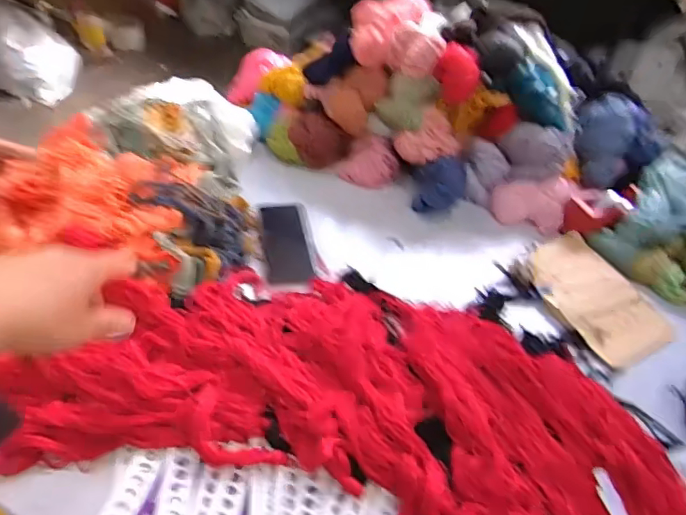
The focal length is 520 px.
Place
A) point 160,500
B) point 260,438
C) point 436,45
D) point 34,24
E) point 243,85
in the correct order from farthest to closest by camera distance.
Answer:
point 34,24
point 243,85
point 436,45
point 260,438
point 160,500

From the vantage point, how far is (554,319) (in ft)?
2.479

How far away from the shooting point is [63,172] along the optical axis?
2.233 ft

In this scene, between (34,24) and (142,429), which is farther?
(34,24)

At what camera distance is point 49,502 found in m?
0.512

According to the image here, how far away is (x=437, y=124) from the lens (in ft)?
2.954

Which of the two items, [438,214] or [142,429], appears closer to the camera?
[142,429]

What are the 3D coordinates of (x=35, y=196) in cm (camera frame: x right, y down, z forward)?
(-38.7, -7.7, 65.5)

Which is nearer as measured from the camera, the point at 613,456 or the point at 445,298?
the point at 613,456

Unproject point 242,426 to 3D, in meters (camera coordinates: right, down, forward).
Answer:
(-0.108, 0.182, 0.557)

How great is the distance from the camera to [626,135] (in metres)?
0.919

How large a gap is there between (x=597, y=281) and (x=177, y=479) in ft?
2.181

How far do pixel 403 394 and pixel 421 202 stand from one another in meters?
0.384

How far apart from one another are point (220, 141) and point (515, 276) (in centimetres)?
50.2

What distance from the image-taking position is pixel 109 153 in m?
0.720

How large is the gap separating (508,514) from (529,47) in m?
0.751

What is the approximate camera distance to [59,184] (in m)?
0.673

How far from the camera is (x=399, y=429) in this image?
555 millimetres

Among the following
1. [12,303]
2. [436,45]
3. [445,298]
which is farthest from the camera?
[436,45]

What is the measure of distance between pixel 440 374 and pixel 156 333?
1.128ft

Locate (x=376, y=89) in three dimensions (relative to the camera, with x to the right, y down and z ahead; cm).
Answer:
(5.9, -29.5, 91.1)

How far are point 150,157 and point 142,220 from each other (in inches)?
4.41

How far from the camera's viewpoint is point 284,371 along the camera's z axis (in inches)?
23.31
